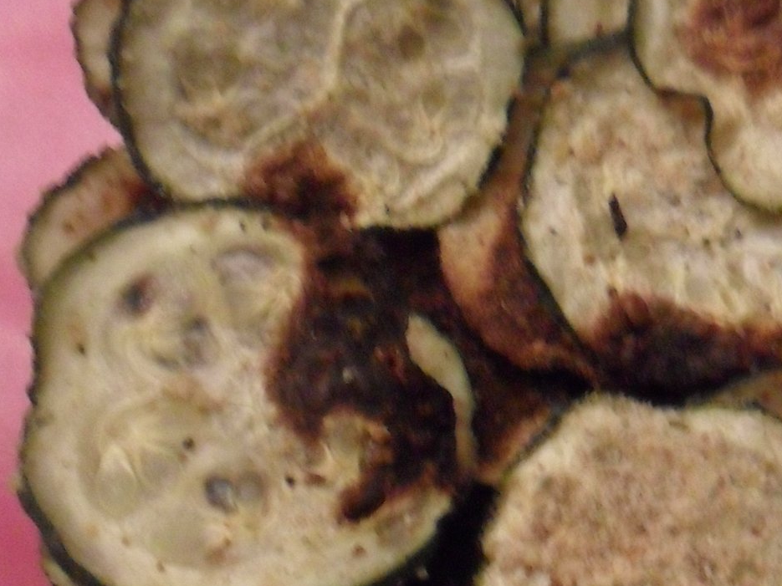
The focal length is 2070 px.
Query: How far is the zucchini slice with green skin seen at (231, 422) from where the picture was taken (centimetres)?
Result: About 21.3 centimeters
